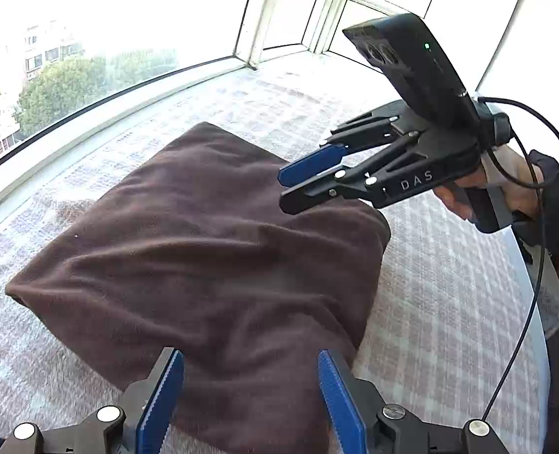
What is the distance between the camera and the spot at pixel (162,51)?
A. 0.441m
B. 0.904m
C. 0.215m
A

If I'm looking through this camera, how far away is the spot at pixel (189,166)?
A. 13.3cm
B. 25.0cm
B

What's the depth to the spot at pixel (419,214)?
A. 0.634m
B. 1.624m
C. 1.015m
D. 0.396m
D

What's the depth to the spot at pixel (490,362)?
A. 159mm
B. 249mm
B

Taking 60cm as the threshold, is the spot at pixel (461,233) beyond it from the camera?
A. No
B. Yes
A

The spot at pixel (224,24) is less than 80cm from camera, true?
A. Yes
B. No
A

